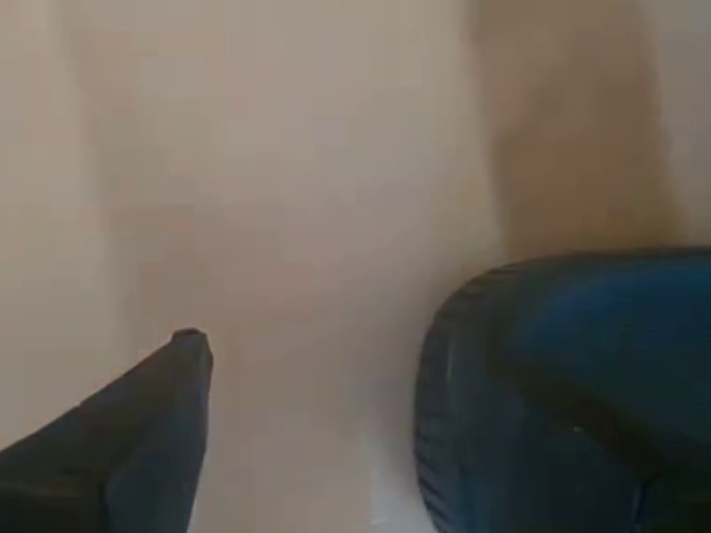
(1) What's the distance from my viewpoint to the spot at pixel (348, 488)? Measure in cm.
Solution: 14.2 cm, roughly.
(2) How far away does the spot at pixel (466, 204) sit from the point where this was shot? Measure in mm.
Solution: Approximately 148 mm.
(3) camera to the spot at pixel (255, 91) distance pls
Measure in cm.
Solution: Approximately 13.6 cm.
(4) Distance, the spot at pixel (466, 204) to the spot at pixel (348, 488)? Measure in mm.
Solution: That's roughly 74 mm.
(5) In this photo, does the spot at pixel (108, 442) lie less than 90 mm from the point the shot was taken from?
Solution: Yes
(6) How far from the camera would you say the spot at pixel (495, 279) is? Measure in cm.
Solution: 14.7 cm or so.
